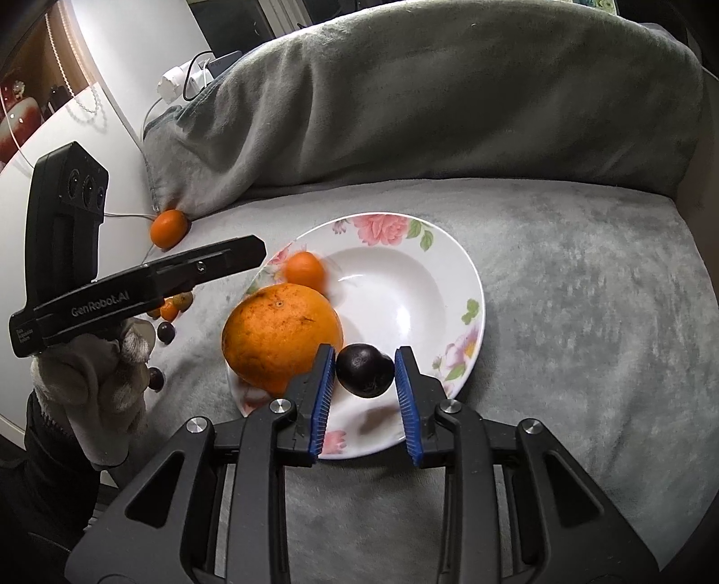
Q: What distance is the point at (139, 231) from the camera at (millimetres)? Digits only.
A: 420
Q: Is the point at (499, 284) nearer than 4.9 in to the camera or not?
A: no
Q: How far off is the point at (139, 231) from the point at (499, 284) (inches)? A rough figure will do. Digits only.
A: 24
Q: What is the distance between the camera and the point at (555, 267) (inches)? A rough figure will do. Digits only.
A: 7
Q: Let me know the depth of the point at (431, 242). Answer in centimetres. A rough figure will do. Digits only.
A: 19
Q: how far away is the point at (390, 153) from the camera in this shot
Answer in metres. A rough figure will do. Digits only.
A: 0.27
